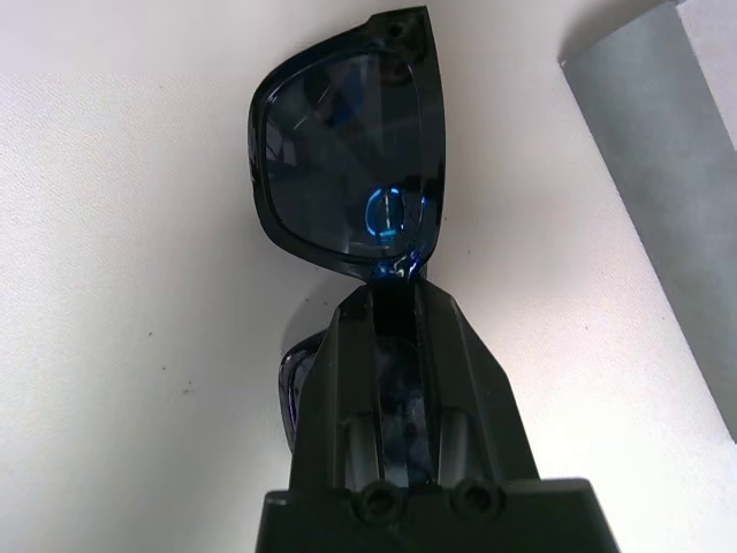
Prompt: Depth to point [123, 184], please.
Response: 13.7cm.

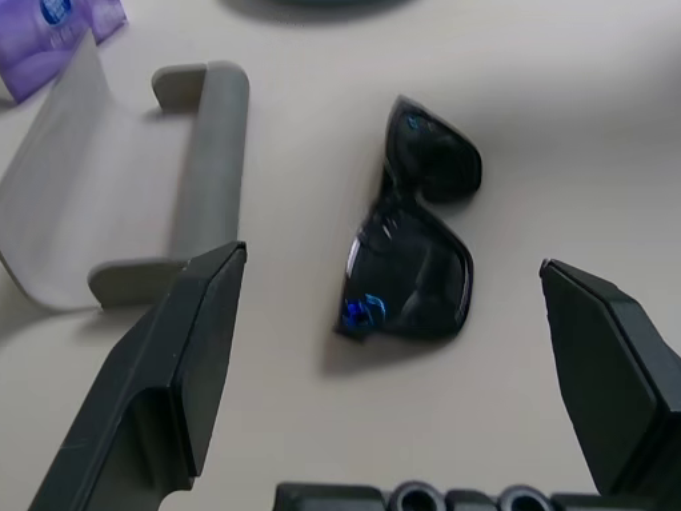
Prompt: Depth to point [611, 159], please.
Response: 28.6cm.

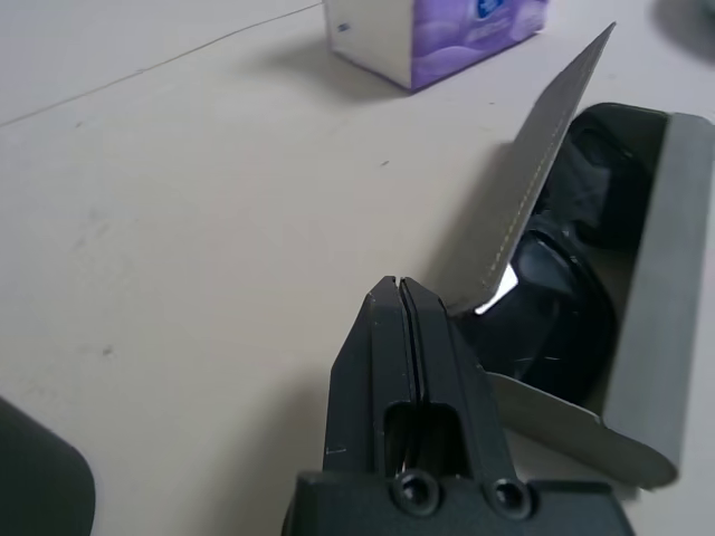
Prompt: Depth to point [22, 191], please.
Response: 24.8cm.

